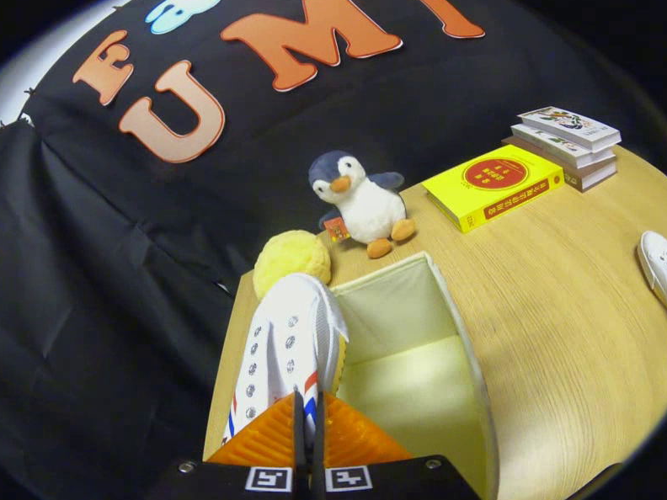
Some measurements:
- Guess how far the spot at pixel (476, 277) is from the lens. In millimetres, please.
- Roughly 375 millimetres.
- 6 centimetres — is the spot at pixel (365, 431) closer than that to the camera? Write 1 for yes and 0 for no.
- 0
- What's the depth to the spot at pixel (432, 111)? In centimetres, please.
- Roughly 59.9 centimetres.
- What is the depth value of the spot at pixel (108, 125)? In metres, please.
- Roughly 0.546 metres.
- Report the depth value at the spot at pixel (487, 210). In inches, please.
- Roughly 17.0 inches.
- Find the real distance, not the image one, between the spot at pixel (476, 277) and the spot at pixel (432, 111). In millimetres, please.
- Roughly 510 millimetres.
